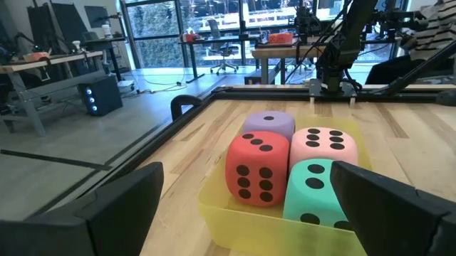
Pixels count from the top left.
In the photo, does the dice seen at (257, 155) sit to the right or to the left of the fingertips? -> right
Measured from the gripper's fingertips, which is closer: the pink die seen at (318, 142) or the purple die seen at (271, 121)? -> pink die
